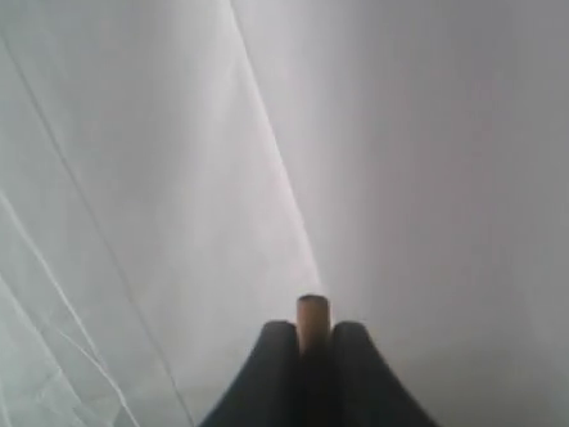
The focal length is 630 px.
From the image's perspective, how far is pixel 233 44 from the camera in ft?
1.036

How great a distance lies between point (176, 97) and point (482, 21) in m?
0.160

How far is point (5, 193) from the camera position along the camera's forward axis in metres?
0.407

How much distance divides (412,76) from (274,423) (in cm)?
24.3

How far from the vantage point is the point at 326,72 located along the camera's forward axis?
1.014ft

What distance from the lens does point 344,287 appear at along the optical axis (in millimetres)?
371

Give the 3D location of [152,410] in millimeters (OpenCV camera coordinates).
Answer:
(-96, 144, 473)

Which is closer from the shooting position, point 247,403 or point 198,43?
point 247,403

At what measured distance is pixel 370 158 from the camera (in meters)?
0.325

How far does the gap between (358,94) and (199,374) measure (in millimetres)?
234

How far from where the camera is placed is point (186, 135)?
1.148ft

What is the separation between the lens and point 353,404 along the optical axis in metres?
0.086

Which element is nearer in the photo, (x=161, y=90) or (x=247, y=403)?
(x=247, y=403)

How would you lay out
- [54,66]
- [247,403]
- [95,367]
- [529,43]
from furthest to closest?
1. [95,367]
2. [54,66]
3. [529,43]
4. [247,403]

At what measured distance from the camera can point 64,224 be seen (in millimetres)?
406

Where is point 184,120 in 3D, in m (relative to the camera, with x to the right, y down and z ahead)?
(-0.054, -0.051, 0.345)

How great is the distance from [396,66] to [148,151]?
0.489 feet

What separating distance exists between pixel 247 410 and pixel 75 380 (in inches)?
16.99

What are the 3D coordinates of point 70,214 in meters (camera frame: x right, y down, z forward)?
(-0.133, 0.000, 0.401)

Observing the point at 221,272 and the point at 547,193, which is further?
the point at 221,272

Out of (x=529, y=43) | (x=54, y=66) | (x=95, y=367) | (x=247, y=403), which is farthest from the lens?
(x=95, y=367)

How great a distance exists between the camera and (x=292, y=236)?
363mm

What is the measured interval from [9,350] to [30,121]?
0.644ft
